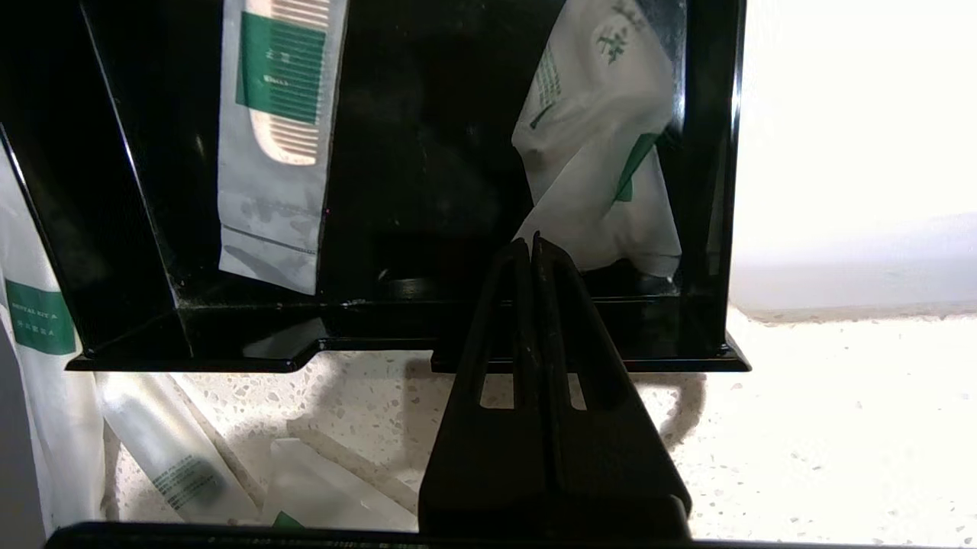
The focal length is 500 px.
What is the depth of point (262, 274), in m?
0.19
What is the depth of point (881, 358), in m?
0.17
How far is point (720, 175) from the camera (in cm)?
12.4
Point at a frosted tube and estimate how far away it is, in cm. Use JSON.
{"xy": [172, 450], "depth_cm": 21.7}
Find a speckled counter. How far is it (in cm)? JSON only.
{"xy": [801, 427], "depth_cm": 18.0}
